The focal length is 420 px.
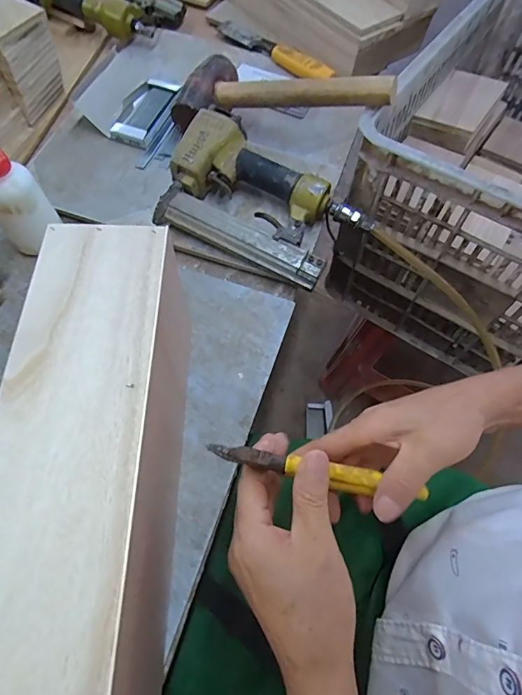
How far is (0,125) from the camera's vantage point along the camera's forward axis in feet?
1.77

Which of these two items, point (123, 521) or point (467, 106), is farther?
point (467, 106)

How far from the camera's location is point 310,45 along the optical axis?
656 millimetres

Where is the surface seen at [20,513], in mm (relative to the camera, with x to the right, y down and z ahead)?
(-130, 90, 225)

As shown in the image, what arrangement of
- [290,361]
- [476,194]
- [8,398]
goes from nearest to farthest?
[8,398] → [476,194] → [290,361]

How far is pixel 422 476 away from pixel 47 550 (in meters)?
0.22

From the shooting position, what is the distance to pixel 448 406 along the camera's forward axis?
28.1 centimetres

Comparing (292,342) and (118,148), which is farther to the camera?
(292,342)

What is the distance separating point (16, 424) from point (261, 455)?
0.487ft

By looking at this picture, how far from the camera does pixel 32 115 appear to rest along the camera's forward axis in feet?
1.87

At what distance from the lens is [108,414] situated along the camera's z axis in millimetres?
252

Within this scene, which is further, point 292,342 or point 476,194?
point 292,342

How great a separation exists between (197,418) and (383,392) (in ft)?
2.28

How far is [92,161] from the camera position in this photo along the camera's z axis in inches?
22.23

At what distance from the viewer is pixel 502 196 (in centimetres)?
43.0

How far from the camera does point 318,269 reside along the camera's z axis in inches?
18.69

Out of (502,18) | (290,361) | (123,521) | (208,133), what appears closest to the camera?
(123,521)

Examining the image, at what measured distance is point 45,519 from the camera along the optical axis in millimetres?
224

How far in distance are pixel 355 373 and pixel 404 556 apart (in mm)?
705

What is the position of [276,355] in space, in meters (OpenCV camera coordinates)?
(0.017, 0.009, 0.458)

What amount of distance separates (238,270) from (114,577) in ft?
1.22

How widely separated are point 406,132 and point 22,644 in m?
0.71

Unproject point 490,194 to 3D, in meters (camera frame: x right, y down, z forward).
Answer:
(0.239, -0.160, 0.435)
